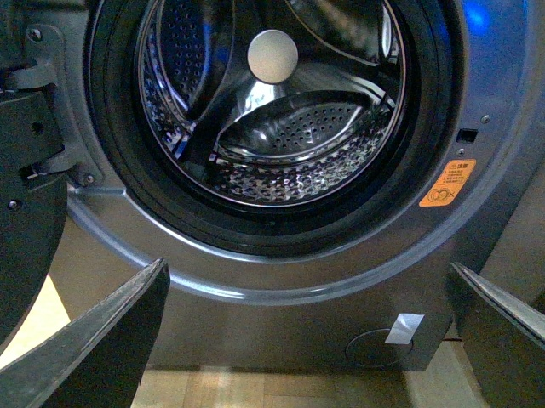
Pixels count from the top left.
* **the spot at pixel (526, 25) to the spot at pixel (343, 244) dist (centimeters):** 29.5
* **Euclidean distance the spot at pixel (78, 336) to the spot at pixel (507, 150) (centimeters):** 41.9
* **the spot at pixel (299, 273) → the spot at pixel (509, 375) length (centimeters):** 41.0
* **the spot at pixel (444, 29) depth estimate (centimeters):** 30.2
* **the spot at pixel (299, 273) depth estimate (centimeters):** 48.2
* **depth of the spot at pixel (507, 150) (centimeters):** 35.8
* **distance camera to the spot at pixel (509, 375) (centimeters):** 7.6
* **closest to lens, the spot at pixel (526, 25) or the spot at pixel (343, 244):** spot at pixel (526, 25)
